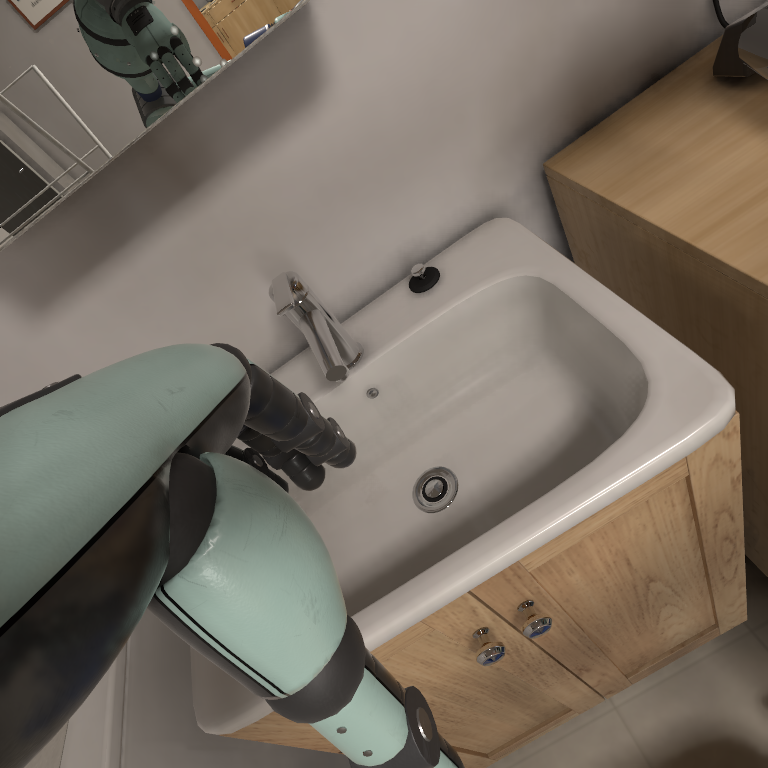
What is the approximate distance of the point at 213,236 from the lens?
0.649 metres

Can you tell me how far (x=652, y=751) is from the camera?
0.961 metres

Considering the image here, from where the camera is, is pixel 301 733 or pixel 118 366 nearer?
pixel 118 366

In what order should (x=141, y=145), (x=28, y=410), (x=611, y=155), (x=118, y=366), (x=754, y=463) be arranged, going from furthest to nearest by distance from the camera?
1. (x=754, y=463)
2. (x=611, y=155)
3. (x=141, y=145)
4. (x=118, y=366)
5. (x=28, y=410)

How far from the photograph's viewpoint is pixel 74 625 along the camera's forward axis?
58 millimetres

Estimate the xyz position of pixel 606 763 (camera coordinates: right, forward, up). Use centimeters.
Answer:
(42.6, 98.4, -72.7)

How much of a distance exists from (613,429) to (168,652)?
0.626 meters

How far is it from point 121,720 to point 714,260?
2.552 feet

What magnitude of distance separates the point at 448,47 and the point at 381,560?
24.86 inches

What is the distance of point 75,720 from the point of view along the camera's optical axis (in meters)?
0.568

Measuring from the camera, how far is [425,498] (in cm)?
68.7

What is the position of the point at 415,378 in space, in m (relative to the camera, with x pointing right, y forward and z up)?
(0.045, 0.726, 0.008)

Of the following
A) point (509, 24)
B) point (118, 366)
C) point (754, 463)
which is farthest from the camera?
point (754, 463)

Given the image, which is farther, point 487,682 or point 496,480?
point 487,682

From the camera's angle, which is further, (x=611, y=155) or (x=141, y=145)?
(x=611, y=155)

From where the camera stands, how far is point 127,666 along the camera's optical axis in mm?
605

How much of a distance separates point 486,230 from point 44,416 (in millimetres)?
717

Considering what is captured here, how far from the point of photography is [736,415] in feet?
1.478

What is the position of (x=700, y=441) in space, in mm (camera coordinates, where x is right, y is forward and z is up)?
(268, 435, -49)

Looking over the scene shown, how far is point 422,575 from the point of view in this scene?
0.476 m

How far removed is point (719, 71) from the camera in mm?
626

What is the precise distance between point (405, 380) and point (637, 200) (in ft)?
1.173

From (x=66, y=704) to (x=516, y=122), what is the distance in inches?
30.04
